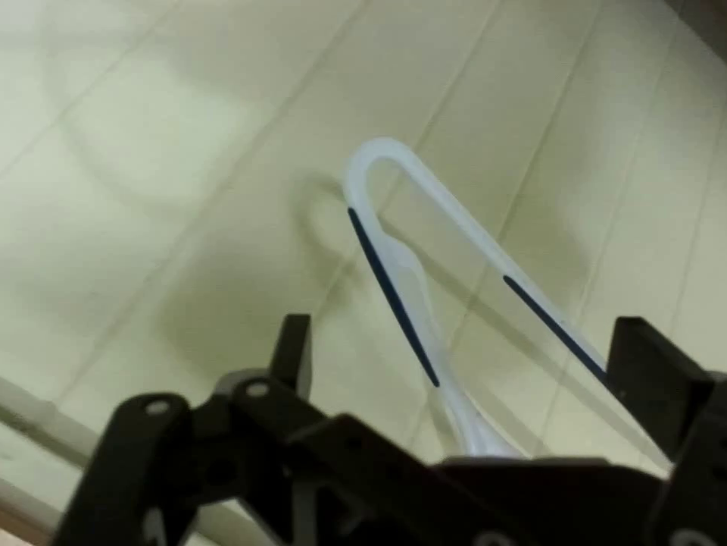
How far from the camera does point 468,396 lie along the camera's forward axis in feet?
1.13

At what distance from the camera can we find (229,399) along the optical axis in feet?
0.37

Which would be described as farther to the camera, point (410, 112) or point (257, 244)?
point (410, 112)

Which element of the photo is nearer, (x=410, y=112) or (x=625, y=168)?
(x=410, y=112)

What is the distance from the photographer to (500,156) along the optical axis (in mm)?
415

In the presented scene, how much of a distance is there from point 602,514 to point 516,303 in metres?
0.31

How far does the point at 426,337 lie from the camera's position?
1.125ft

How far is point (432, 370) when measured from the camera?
0.34 m

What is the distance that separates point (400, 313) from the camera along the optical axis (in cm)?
33.8

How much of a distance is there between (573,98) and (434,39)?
137 mm

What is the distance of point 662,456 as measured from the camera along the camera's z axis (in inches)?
15.99

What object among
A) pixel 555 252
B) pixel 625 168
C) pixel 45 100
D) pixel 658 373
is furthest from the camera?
pixel 625 168

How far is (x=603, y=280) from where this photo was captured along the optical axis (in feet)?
1.40

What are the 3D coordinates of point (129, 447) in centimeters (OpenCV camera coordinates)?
(-4.0, 3.0, 9.5)

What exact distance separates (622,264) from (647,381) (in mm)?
331

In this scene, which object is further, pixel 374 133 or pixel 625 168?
pixel 625 168

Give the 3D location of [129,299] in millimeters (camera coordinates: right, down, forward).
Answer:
(-115, 13, 271)

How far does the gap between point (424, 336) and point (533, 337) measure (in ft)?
0.29

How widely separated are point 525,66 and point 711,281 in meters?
0.25

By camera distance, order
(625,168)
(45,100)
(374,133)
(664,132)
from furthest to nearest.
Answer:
(664,132) > (625,168) > (374,133) > (45,100)

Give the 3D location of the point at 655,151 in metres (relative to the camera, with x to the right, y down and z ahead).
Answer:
(0.260, -0.109, 0.501)

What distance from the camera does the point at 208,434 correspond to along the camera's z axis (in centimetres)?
11.0

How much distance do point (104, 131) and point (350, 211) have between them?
144 millimetres
